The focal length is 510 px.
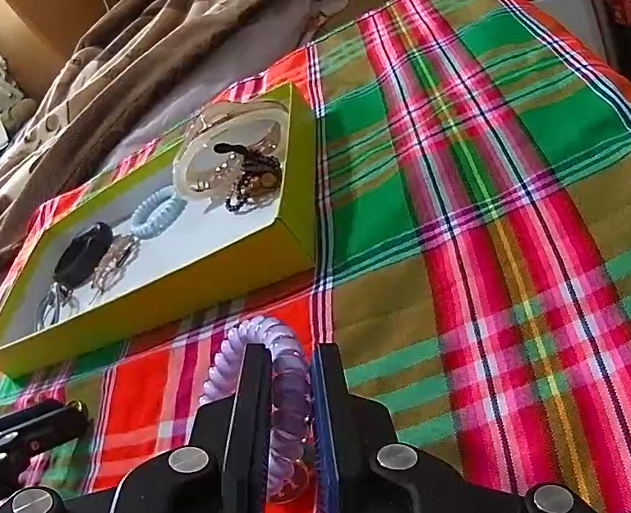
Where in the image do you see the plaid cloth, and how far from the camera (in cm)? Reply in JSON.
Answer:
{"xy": [576, 256], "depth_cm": 16.6}

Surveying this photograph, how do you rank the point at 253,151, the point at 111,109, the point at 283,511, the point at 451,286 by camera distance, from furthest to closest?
1. the point at 111,109
2. the point at 253,151
3. the point at 451,286
4. the point at 283,511

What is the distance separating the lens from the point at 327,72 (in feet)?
1.243

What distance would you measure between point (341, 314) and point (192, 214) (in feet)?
0.558

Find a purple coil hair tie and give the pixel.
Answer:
(291,391)

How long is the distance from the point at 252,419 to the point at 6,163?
1357mm

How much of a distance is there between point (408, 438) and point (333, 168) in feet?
0.568

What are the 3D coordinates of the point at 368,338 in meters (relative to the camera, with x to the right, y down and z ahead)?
(0.021, 0.032, 0.195)

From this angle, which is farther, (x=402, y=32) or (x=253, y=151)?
(x=402, y=32)

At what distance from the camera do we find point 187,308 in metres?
0.262

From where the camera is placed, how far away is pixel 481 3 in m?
0.321

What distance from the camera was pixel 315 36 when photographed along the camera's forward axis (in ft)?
2.722

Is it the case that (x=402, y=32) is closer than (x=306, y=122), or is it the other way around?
(x=306, y=122)

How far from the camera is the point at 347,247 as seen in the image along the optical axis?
236 millimetres

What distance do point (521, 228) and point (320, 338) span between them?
0.092m

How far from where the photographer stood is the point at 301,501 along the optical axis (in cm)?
16.2

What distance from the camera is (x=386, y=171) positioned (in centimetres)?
25.7

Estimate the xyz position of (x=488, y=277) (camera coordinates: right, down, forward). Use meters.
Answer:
(0.065, 0.008, 0.184)

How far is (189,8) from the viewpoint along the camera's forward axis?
1.102 m
